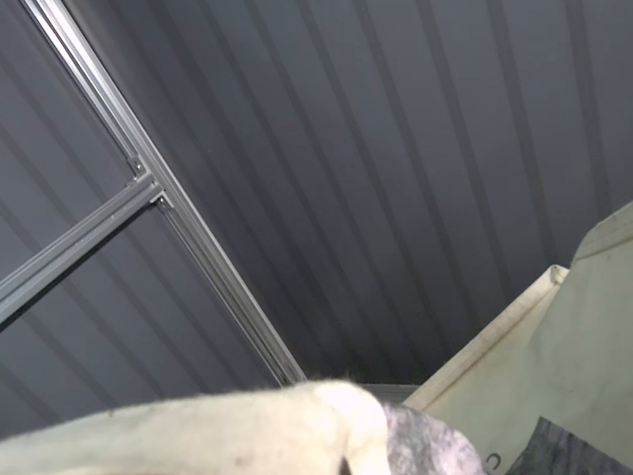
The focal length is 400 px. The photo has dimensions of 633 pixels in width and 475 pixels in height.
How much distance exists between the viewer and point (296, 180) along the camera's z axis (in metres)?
0.554

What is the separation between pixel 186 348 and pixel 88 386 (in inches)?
6.23

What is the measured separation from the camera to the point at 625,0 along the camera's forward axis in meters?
0.330

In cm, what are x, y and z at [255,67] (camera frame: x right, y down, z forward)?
(-7.3, -18.8, 48.5)

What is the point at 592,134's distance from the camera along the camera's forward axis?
392 millimetres

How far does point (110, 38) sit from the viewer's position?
1.775ft

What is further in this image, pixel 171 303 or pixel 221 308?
pixel 221 308

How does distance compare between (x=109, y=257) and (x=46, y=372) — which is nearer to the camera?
(x=46, y=372)

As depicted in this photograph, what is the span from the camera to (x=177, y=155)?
614 mm

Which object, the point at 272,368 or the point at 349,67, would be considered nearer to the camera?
the point at 349,67

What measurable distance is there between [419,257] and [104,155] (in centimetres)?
46.4

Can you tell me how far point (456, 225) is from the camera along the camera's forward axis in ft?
1.650

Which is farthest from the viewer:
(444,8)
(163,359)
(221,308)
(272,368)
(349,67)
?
(272,368)

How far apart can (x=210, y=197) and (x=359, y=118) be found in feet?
0.927

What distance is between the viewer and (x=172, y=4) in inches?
18.89

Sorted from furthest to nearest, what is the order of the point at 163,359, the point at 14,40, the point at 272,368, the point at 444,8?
the point at 272,368 > the point at 163,359 > the point at 14,40 > the point at 444,8

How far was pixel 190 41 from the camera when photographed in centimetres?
49.8

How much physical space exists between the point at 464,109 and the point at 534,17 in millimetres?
93

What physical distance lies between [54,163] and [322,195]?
1.150ft

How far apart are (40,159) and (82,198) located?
0.065m

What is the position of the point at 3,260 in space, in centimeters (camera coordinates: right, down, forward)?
(-35.9, 2.5, 46.3)

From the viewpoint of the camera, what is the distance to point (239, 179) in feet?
1.948

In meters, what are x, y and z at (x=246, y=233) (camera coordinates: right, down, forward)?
(-0.113, -0.004, 0.652)
